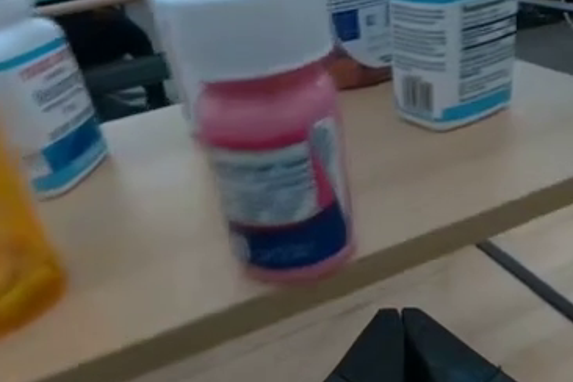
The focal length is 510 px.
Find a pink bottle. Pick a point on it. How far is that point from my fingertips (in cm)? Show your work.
Where the fingertips would meet: pixel (404, 337), depth ≈ 11.0 cm
Pink bottle: pixel (251, 18), depth ≈ 11.2 cm
Forward = object depth - fingertip depth = 11.2 - 11.0 = 0.2 cm
Right of the fingertips ≈ -3.4 cm
Down from the fingertips ≈ -7.0 cm
Straight-line distance = √(forward² + right² + down²) = √(0.2² + (-3.4)² + (-7.0)²) = 7.8 cm
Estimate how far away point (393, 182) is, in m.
0.19
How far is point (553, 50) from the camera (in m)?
3.47
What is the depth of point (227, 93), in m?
0.12
